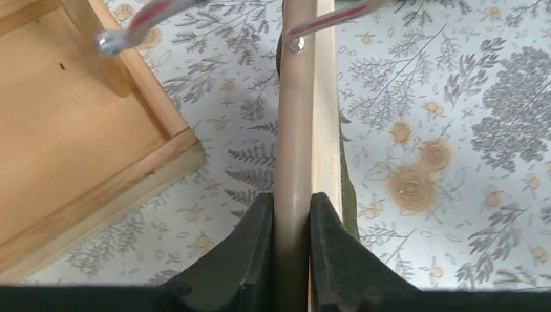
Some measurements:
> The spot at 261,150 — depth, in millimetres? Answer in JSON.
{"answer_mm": 424}
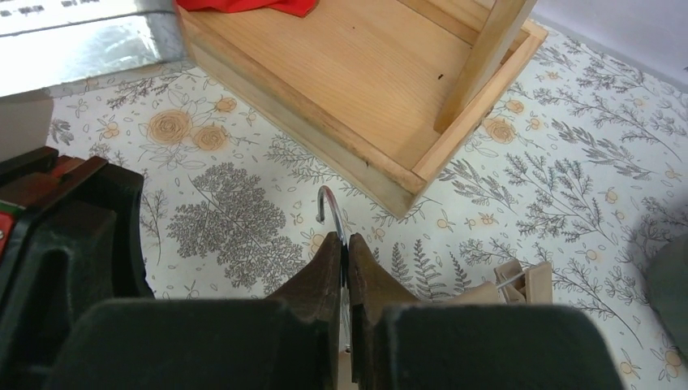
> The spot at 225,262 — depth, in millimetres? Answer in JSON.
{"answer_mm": 283}
